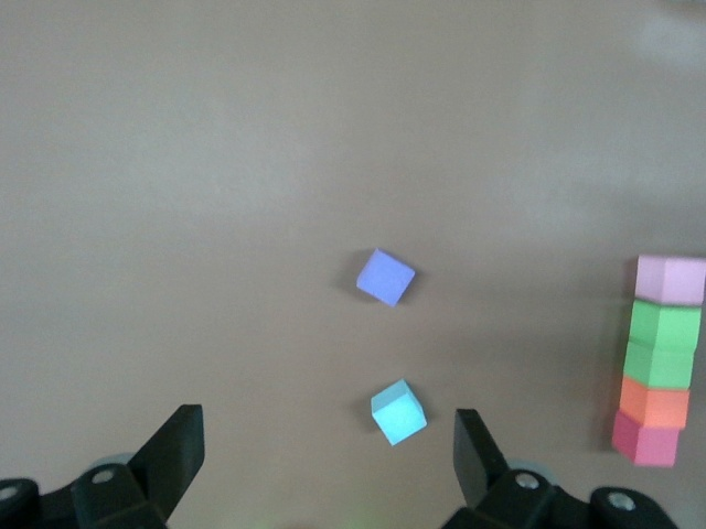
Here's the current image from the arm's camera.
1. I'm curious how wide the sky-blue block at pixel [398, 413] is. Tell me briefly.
Close to 67 mm.
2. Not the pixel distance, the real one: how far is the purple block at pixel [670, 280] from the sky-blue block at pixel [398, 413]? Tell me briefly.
Somewhere around 433 mm.
